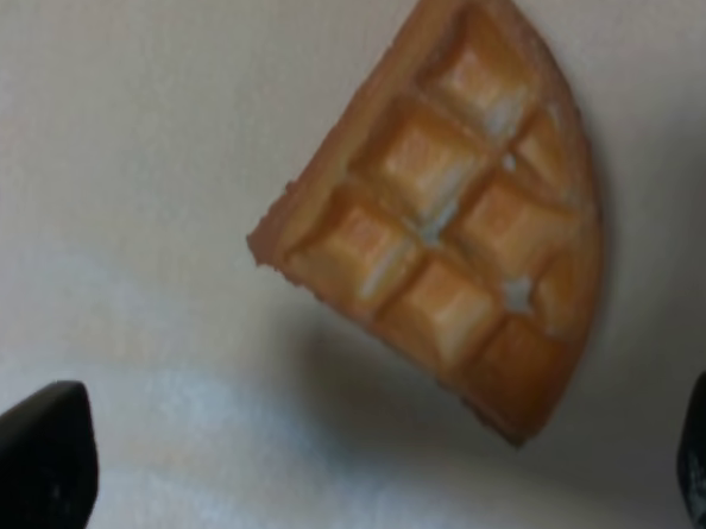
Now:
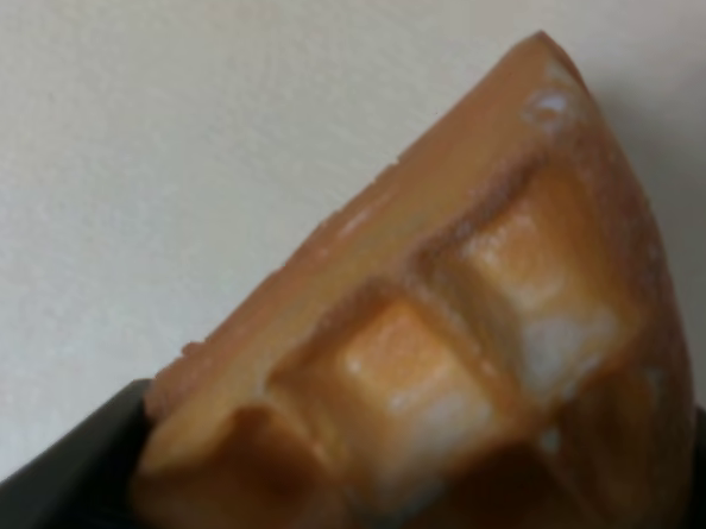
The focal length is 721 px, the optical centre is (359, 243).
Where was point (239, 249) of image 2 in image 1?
hidden
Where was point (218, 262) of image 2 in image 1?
hidden
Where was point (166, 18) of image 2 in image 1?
[283, 0]
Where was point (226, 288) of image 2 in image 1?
hidden
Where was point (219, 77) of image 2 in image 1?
[327, 48]
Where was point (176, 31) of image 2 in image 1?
[291, 11]
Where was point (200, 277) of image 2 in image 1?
hidden
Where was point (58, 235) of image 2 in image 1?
[189, 195]
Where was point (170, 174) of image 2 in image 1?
[285, 134]
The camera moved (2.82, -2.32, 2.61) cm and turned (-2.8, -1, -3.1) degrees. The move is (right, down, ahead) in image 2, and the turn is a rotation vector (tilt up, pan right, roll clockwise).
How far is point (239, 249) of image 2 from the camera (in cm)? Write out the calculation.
In image 1: hidden, so can't triangulate
Depth ≈ 16.7 cm
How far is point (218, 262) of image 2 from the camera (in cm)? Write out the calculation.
In image 1: hidden, so can't triangulate
Depth ≈ 16.8 cm
